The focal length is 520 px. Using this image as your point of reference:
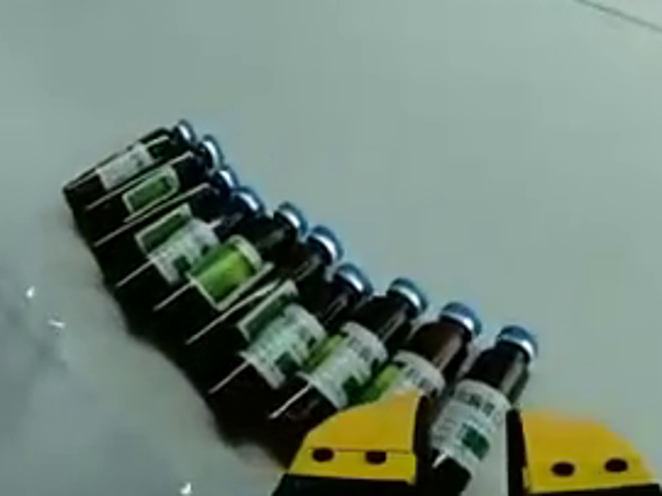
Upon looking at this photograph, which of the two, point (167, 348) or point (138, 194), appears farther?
point (138, 194)

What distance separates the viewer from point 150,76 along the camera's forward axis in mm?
291

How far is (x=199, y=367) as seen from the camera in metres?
0.17

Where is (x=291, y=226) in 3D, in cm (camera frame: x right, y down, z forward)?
(-1.5, -0.8, 19.1)

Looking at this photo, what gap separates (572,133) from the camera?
0.25m

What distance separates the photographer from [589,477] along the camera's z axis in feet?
0.24

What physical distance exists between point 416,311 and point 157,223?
102 millimetres

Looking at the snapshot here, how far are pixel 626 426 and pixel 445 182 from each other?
13.0 cm

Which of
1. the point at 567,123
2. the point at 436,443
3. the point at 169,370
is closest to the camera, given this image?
the point at 436,443

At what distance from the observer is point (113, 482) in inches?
5.72

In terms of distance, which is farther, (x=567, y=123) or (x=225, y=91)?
(x=225, y=91)

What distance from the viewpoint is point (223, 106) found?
270mm

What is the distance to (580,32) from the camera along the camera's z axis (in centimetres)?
32.5

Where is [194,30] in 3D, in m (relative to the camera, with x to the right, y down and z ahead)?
(-0.103, -0.143, 0.331)

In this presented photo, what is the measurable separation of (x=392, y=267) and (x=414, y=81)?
0.440 ft

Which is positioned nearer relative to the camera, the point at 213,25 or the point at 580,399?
the point at 580,399

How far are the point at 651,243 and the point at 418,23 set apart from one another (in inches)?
8.81

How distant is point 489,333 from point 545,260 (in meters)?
0.04

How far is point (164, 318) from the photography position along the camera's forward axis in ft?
0.56

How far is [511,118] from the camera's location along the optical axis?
256 millimetres

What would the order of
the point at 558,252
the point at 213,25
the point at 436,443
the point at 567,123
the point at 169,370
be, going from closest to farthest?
the point at 436,443, the point at 169,370, the point at 558,252, the point at 567,123, the point at 213,25

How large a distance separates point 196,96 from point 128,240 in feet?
0.39

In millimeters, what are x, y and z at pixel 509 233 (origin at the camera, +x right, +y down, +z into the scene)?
(73, -5, 204)
